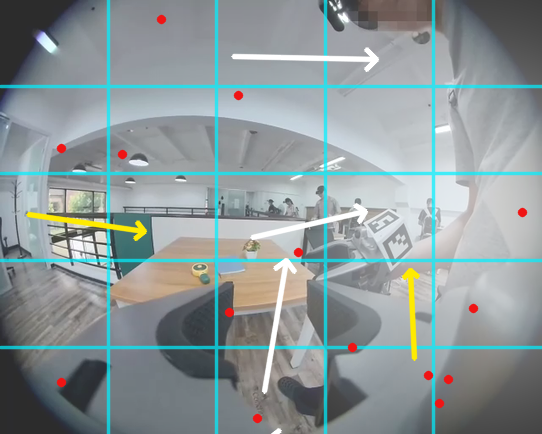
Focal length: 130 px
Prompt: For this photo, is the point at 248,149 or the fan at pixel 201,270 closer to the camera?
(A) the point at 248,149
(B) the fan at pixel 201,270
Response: (B)

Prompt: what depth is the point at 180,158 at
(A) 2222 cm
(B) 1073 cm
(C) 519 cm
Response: (C)

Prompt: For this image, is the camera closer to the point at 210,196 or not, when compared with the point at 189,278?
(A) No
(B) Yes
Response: (A)

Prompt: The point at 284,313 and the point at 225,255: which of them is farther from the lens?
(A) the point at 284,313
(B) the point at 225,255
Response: (A)

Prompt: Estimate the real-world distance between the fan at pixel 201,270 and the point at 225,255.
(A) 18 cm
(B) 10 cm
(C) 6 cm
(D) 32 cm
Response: (D)

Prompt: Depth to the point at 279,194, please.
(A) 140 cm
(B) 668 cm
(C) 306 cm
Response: (B)

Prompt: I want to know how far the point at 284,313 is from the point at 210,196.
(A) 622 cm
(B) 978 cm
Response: (A)

